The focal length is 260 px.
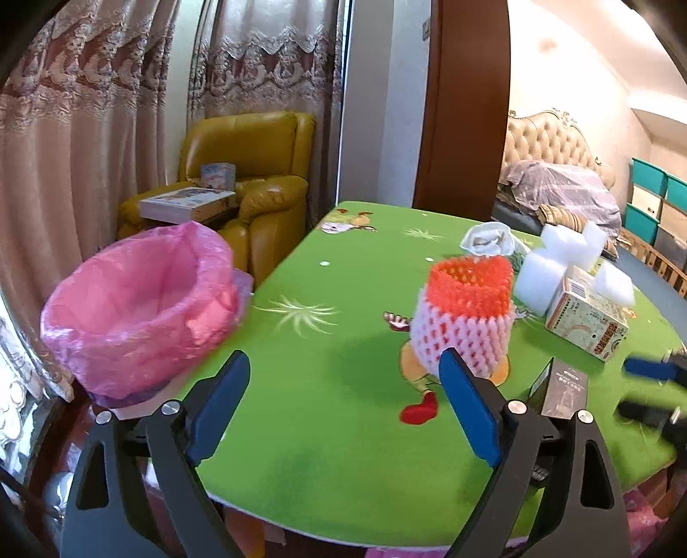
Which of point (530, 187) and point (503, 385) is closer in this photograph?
point (503, 385)

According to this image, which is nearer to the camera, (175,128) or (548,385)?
(548,385)

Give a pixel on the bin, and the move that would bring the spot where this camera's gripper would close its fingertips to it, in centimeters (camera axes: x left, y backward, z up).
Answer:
(142, 309), offset (30.5, -17.9, -0.4)

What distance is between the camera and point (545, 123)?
1.456 metres

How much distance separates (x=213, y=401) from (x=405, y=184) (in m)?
0.991

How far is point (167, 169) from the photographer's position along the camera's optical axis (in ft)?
4.052

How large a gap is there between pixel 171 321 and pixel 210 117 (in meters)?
1.928

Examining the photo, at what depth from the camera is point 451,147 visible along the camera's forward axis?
67.2 centimetres

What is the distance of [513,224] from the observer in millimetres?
1404

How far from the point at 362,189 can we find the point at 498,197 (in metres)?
1.056

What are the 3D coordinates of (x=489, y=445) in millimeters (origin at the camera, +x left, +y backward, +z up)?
(-44, -62, -50)

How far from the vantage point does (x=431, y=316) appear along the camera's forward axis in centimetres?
17.3

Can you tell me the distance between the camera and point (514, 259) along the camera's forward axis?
1.110 ft

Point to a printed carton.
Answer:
(586, 318)

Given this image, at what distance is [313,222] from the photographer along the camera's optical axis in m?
1.819

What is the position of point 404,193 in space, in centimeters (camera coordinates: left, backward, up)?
(-21.8, -94.4, 33.9)

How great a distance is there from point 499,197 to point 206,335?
2.070 metres

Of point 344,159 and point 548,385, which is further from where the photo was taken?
point 344,159

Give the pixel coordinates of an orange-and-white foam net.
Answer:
[466, 313]

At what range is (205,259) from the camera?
22.5 cm
